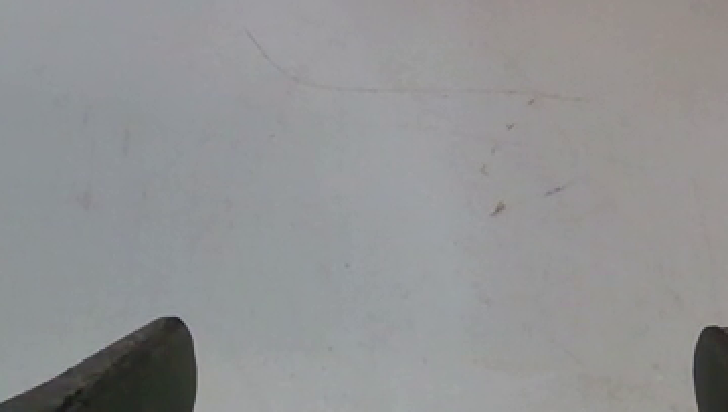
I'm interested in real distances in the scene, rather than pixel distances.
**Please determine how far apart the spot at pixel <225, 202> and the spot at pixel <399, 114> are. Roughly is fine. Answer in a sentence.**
The direct distance between the spot at pixel <225, 202> and the spot at pixel <399, 114> works out to 90mm.

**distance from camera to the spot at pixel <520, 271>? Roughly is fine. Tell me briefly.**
The depth of the spot at pixel <520, 271> is 383mm.

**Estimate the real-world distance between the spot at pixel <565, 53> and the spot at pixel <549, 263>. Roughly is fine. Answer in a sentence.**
A string stretched from the spot at pixel <565, 53> to the spot at pixel <549, 263> would measure 113mm.

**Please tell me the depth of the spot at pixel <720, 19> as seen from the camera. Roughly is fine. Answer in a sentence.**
In this image, the depth of the spot at pixel <720, 19> is roughly 453mm.

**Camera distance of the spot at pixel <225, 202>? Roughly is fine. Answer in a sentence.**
The camera sees the spot at pixel <225, 202> at a depth of 377mm.

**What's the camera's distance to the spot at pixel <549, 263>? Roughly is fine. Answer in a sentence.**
The spot at pixel <549, 263> appears at a camera distance of 386mm.

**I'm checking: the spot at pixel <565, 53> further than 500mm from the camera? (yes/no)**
no

